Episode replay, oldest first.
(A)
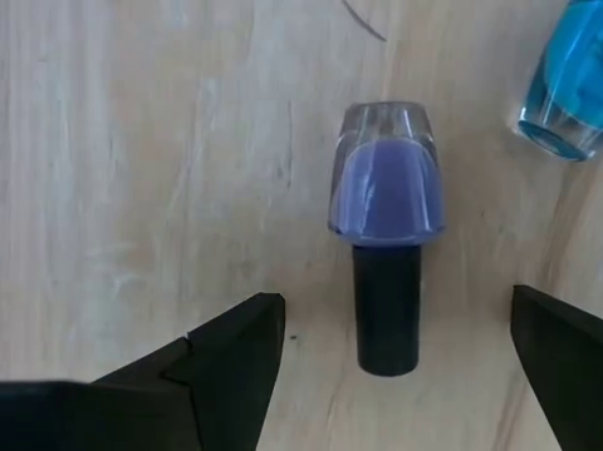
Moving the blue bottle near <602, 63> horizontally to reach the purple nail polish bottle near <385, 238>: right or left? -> left
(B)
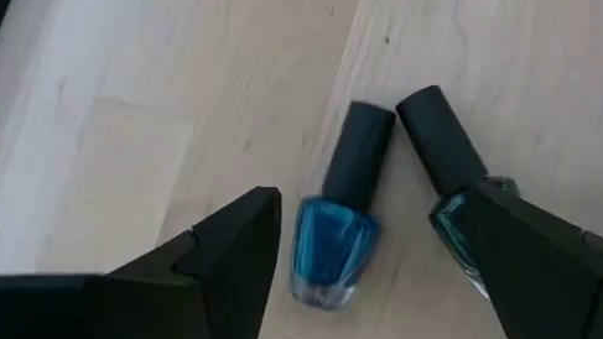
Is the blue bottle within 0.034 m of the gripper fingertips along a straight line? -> yes
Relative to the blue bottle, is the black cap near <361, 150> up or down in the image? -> up
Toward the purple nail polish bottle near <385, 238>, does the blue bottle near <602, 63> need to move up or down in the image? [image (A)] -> down
